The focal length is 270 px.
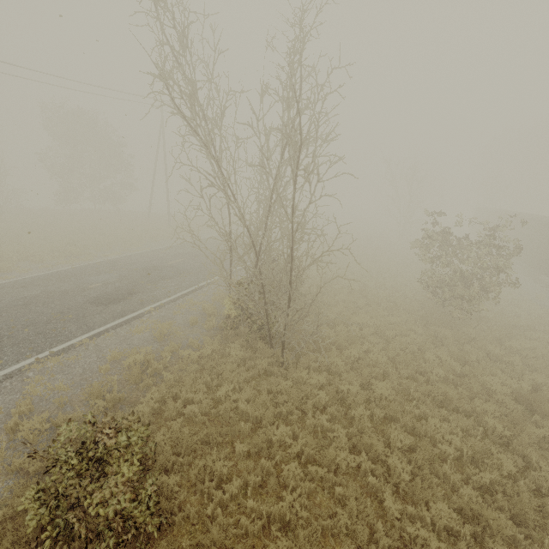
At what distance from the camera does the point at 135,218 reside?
30828 millimetres

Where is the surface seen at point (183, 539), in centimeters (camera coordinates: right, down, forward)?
(-168, 486, 504)

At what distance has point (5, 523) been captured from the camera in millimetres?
4949

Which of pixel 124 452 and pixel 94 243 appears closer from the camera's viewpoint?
pixel 124 452

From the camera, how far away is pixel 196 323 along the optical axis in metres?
11.7

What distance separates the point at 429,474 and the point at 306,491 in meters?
3.02

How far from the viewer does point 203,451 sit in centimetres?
664

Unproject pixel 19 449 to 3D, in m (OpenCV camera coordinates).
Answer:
(-5.64, 3.86, 6.07)

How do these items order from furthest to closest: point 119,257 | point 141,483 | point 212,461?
1. point 119,257
2. point 212,461
3. point 141,483

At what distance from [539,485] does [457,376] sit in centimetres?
410

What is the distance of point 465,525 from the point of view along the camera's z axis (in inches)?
210

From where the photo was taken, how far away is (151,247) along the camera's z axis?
21922 millimetres

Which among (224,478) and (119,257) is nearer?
(224,478)

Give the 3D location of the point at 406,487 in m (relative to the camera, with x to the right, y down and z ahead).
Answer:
(2.87, 4.64, 5.98)

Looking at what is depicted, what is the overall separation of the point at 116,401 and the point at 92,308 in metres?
5.67

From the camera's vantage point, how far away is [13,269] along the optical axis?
15.0m

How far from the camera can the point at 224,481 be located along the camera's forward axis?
605 centimetres

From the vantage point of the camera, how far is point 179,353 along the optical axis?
9.23 metres

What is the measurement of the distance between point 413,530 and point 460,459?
3.15 meters

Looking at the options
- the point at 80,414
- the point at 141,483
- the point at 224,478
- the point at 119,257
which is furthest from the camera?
the point at 119,257

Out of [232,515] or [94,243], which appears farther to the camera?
[94,243]

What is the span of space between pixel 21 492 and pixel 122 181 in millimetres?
33657

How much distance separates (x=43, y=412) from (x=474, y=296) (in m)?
16.5
